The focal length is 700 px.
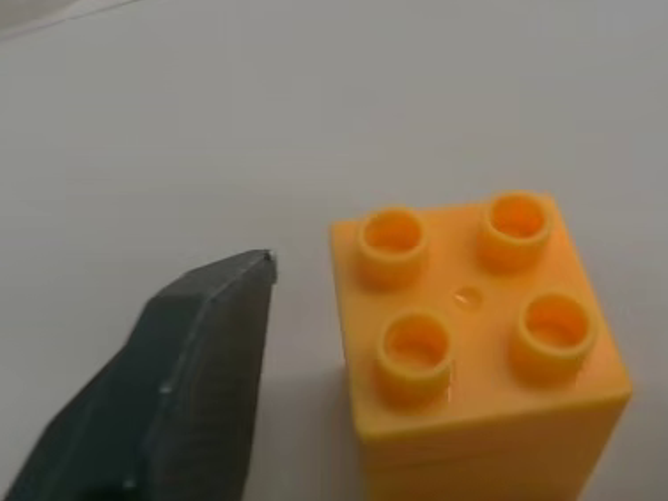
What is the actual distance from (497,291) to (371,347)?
1.8cm

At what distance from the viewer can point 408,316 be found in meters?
0.083

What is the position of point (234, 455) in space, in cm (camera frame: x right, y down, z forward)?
(-1.1, 2.4, 8.2)

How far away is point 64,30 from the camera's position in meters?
0.208

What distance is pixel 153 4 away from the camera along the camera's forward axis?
21.5cm

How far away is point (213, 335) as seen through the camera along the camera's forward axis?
0.246 ft

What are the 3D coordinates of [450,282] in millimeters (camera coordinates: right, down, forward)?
(16, 4, 92)

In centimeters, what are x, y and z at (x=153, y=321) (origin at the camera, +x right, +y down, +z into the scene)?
(-1.8, 0.7, 7.3)

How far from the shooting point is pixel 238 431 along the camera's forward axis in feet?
0.276

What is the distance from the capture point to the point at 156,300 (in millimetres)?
77

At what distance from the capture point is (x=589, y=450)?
0.089m

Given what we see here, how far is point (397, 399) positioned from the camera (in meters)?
0.081

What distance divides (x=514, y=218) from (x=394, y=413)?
0.034 meters

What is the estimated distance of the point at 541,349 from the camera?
0.078 metres

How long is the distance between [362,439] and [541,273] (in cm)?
3.3
